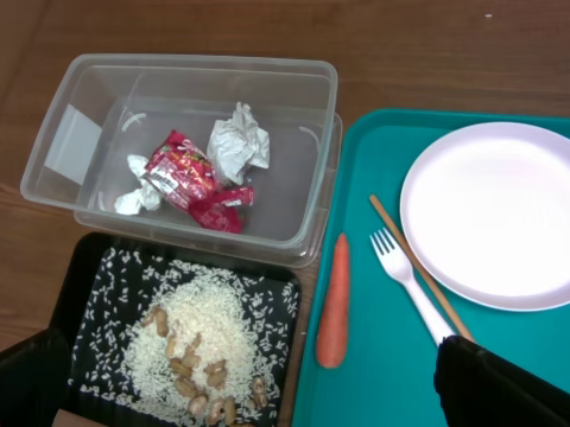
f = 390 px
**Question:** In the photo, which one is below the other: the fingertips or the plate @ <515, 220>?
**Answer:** The fingertips appear below the plate @ <515, 220> in the photo.

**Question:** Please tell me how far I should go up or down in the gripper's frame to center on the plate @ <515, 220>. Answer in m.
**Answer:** The up/down offset of the plate @ <515, 220> from the tool axis, in the gripper's frame, is 0.095 metres down.

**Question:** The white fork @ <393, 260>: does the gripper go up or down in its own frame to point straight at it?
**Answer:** In the gripper's frame, pointing straight at the white fork @ <393, 260> requires the gripper to move down.

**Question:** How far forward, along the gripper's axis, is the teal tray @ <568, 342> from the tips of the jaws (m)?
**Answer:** Around 0.180 metres to go.

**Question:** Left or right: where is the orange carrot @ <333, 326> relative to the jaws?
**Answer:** My answer: right.

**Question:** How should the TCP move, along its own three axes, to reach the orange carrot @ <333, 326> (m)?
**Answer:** The hand-frame displacement from the fingertips to the orange carrot @ <333, 326> is 0.074 metres right, 0.183 metres down and 0.209 metres forward.

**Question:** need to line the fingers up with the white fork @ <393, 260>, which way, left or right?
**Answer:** Right!

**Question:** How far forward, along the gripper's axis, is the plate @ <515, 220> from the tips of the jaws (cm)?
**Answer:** Looks like 26.0 centimetres.

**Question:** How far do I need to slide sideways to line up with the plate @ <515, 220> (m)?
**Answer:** 0.253 metres right to line up with the plate @ <515, 220>.

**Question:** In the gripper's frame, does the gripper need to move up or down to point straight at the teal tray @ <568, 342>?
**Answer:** In gripper coordinates, pointing straight at the teal tray @ <568, 342> requires the gripper to move down.

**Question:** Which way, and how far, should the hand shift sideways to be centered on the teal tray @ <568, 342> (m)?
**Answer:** Best guess: 0.274 metres right.

